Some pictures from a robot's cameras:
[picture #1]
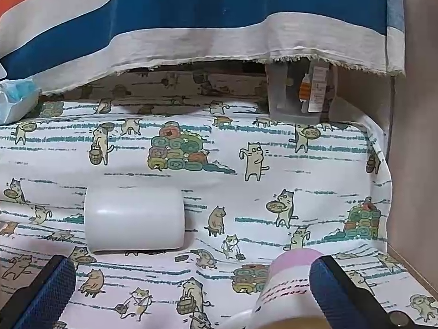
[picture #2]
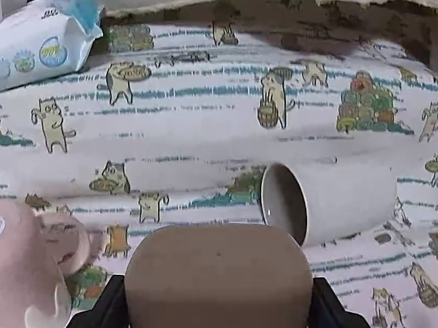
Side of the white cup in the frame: right.
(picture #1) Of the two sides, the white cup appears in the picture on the left.
